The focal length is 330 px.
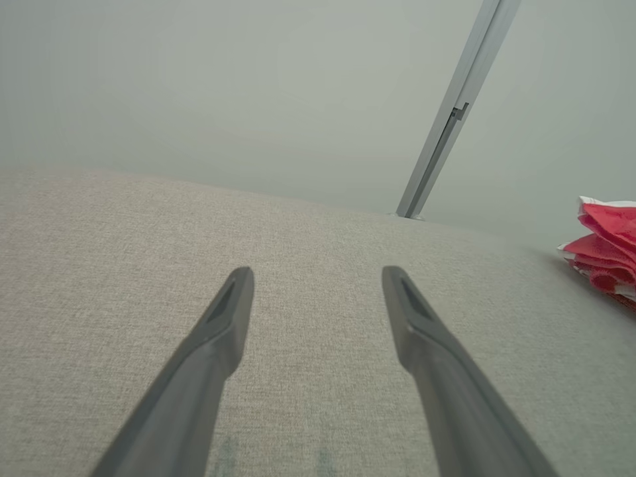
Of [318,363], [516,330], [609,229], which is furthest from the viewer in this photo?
[609,229]

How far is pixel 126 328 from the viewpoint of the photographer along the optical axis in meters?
0.195

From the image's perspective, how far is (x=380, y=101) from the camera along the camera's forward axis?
0.613 m

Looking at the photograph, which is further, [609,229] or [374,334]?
[609,229]

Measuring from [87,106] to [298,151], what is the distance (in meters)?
0.374

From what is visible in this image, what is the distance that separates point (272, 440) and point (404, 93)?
0.613 metres

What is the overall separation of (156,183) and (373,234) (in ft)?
0.848

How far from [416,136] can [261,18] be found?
0.358 metres

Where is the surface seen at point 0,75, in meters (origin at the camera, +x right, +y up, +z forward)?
(-0.513, 0.264, 0.502)

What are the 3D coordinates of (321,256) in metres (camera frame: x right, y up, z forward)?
(0.003, -0.017, 0.302)

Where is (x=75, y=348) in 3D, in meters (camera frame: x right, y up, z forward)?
(-0.133, -0.060, 0.178)

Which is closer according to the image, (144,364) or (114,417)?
(114,417)

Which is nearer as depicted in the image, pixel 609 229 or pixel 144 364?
pixel 144 364

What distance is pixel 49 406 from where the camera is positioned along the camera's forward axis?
15.1 centimetres

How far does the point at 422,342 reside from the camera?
74 mm

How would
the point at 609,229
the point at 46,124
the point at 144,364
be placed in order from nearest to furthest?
the point at 144,364 < the point at 609,229 < the point at 46,124

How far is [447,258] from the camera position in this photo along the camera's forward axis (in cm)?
35.4

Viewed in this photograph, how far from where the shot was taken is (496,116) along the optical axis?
2.173 ft

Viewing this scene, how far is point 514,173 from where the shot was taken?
745 millimetres

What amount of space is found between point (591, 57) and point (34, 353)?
919 millimetres

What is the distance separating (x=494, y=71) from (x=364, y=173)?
317mm

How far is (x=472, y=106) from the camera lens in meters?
0.646

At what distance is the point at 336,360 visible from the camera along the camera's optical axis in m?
0.206
